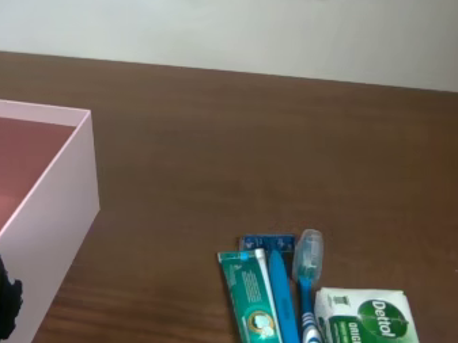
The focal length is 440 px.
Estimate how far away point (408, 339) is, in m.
0.238
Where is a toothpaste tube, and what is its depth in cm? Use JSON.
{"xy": [243, 265], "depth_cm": 30.6}
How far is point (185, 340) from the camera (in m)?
0.263
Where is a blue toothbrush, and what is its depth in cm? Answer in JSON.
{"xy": [310, 246], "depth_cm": 30.7}
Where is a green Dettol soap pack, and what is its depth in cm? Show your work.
Pixel: (364, 315)
Edges: (320, 324), (413, 324)
Size in pixels = 413 − 320 = 93 px
True size ≈ 5.2 cm
Depth = focal length × true size ÷ size in pixels = 440 × 5.2 ÷ 93 = 24.6 cm
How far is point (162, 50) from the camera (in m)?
0.632
